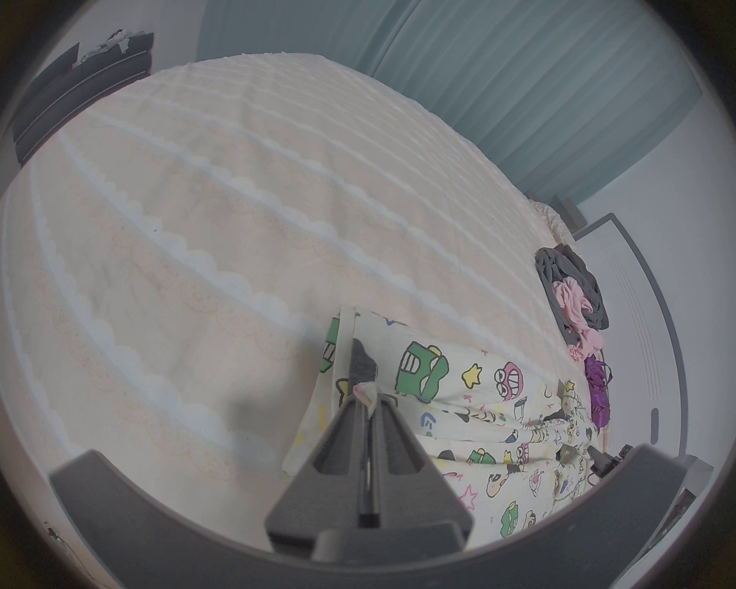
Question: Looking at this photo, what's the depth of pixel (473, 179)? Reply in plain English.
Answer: Close to 45.4cm.

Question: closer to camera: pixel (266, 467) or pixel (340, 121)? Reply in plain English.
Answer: The nearer one is pixel (266, 467).

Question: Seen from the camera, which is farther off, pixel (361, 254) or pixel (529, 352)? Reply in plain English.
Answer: pixel (529, 352)

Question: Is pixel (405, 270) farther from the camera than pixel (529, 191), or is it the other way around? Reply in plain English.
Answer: Pixel (529, 191), by depth.

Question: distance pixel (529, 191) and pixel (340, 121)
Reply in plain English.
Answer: It's about 161.7cm.

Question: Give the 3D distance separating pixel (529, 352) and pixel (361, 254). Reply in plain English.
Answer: They're about 28.0cm apart.

